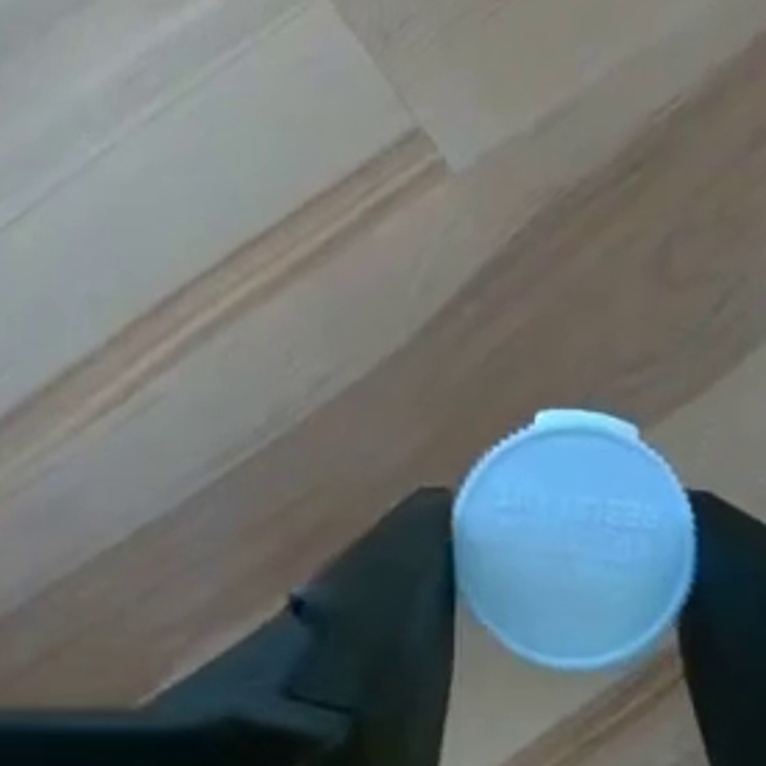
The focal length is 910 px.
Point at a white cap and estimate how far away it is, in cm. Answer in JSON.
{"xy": [575, 519], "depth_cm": 9.5}
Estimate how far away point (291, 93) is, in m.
0.163
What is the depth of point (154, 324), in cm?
16.0
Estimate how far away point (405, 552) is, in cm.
8.5
